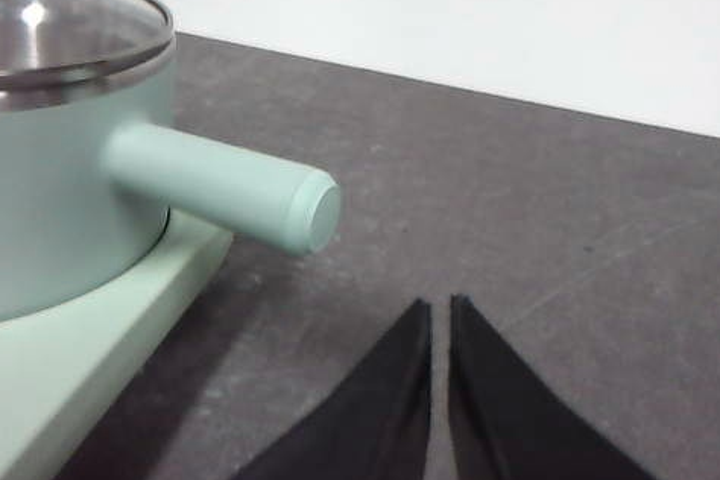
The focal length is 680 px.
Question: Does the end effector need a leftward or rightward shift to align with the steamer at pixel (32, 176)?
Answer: Left

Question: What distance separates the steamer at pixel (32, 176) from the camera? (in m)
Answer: 0.228 m

